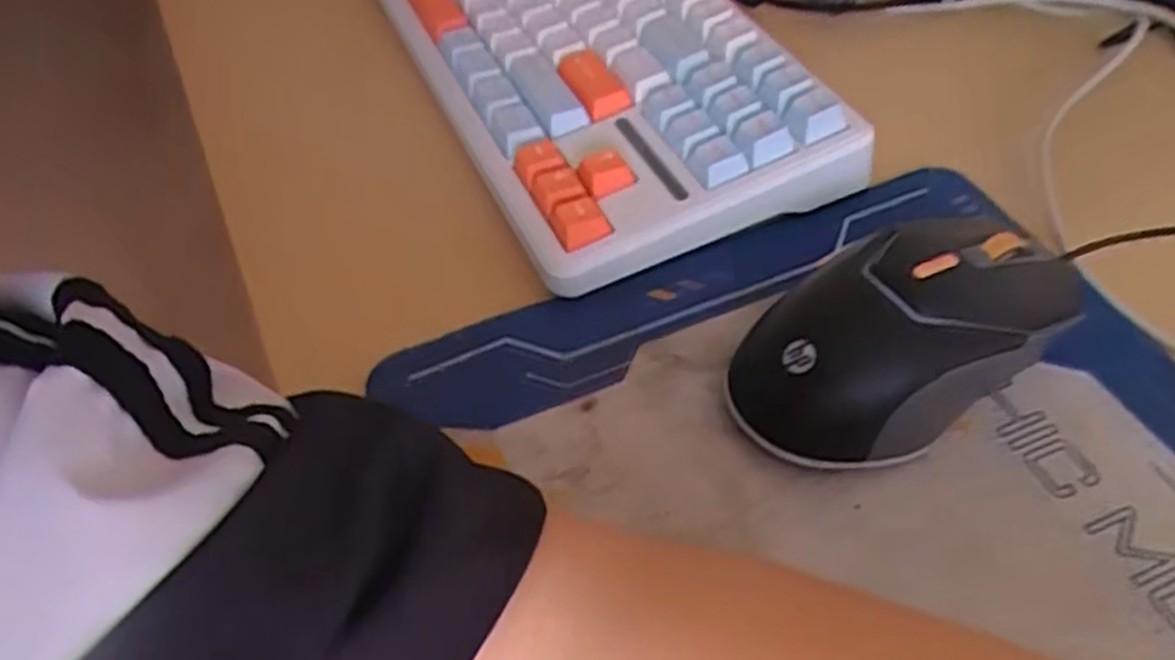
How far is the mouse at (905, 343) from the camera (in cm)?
27.4
